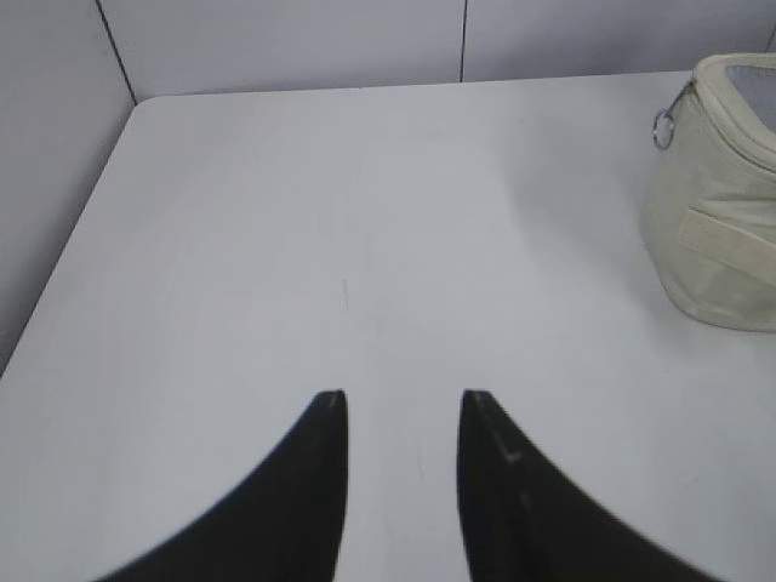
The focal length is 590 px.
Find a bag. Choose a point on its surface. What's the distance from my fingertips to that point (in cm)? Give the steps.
Where the fingertips would meet: at (401, 447), depth ~ 12.0 cm
Bag: at (715, 217), depth ~ 40.4 cm
Forward = object depth - fingertip depth = 40.4 - 12.0 = 28.4 cm
Right of the fingertips ~ 21.7 cm
Down from the fingertips ~ -7.1 cm
Total distance = sqrt(forward**2 + right**2 + down**2) = sqrt(28.4**2 + 21.7**2 + (-7.1)**2) = 36.4 cm
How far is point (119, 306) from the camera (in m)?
0.48
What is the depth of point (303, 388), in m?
0.42
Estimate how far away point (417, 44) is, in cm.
71.7
